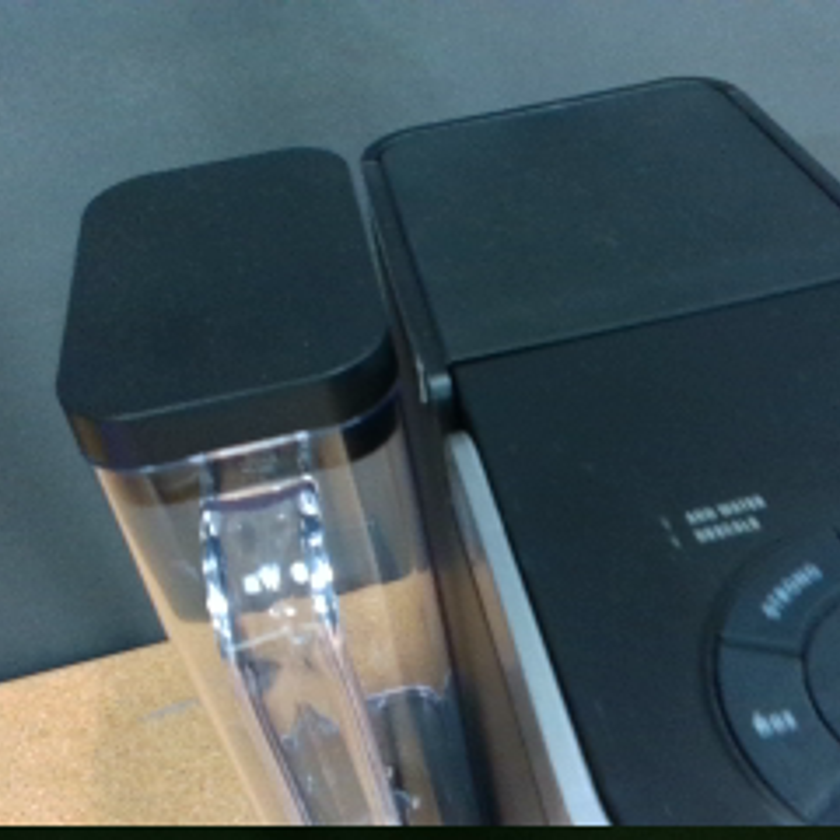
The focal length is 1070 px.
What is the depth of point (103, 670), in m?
0.569
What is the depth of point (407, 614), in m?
0.300
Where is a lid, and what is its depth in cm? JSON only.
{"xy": [229, 313], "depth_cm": 26.1}
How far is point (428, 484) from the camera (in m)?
0.278
